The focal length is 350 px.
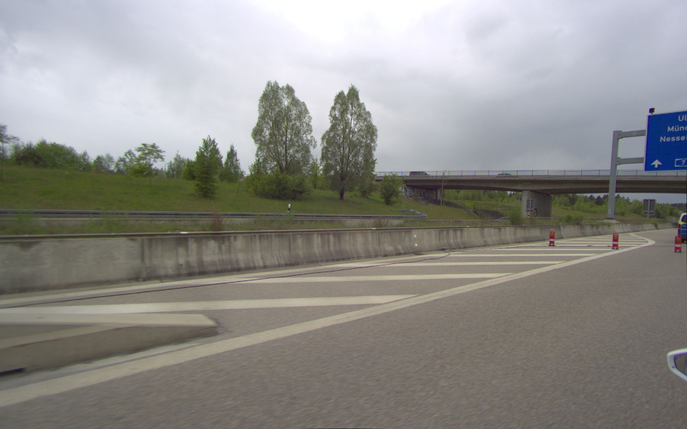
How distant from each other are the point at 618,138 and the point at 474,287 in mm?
37985

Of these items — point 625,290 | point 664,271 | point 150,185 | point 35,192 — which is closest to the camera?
point 625,290

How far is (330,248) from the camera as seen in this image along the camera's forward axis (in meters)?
10.3

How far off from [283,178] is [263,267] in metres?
31.2

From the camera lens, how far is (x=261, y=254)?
883cm

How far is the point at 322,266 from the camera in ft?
30.5

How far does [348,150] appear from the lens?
44246mm

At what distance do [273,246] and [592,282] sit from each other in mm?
7546

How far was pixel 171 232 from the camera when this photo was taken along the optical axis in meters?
7.98

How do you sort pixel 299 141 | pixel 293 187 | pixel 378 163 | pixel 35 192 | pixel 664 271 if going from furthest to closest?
pixel 378 163, pixel 299 141, pixel 293 187, pixel 35 192, pixel 664 271

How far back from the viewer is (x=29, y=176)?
1066 inches

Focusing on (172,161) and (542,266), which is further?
(172,161)

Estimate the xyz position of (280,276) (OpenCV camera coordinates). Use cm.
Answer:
(-144, 127, 776)

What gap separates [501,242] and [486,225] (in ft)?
4.29

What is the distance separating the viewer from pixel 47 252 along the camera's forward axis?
616cm

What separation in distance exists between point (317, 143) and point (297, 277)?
3972 centimetres

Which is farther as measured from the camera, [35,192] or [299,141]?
[299,141]

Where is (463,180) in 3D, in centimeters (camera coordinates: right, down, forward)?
(2385, -719, 7190)

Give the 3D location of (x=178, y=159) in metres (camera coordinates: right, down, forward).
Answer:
(-34.03, -11.20, 71.38)

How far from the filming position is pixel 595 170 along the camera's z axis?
2375 inches

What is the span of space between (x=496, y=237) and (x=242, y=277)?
44.7 ft

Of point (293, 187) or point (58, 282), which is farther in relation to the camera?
point (293, 187)

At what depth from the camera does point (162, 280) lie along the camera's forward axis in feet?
23.4
